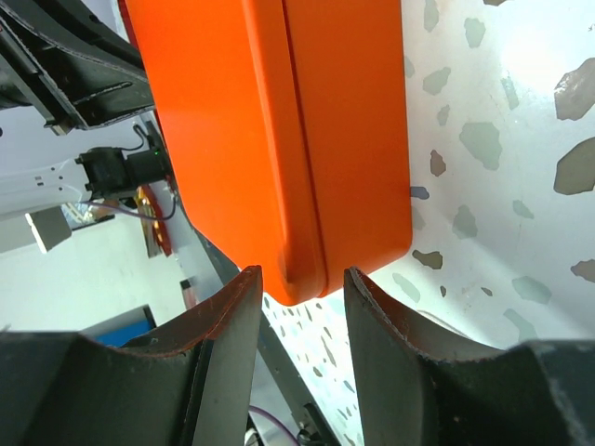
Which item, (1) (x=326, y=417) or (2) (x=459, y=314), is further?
(1) (x=326, y=417)

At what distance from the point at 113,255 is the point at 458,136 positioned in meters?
2.912

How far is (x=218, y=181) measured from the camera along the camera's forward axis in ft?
0.636

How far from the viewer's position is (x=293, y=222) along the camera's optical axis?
0.464 ft

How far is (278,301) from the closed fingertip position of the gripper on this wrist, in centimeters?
2.5

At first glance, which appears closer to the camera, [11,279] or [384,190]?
[384,190]

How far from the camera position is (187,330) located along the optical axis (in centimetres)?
8.1

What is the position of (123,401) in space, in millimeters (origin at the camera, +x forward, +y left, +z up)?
(44, 22, -21)

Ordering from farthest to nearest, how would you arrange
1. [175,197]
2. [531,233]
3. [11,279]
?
[11,279] > [175,197] > [531,233]

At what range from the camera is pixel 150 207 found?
1.025 m

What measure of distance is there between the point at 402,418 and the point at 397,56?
0.135 meters

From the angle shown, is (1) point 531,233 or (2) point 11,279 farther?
(2) point 11,279

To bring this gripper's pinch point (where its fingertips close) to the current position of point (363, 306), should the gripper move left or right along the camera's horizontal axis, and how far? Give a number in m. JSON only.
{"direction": "right", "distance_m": 0.017}

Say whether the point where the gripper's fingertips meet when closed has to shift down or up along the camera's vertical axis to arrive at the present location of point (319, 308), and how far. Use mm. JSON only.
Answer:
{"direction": "down", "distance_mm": 52}

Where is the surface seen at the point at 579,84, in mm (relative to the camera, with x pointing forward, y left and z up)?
(101, -77, 41)

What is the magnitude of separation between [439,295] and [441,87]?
98 millimetres

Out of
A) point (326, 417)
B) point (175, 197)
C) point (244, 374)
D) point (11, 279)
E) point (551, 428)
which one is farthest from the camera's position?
point (11, 279)

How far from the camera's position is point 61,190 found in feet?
1.893

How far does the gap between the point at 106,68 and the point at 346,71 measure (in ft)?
0.713

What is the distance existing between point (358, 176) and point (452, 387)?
0.370 feet

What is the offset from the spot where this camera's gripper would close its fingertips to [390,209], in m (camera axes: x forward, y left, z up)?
(0.019, -0.041, 0.027)

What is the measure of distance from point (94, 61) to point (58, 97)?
46 millimetres

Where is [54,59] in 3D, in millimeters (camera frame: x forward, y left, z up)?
(262, 182, 122)

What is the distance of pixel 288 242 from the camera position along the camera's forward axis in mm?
144

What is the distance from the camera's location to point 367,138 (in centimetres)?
15.0

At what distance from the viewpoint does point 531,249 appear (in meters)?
0.131

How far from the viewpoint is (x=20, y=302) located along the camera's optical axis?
238.3cm
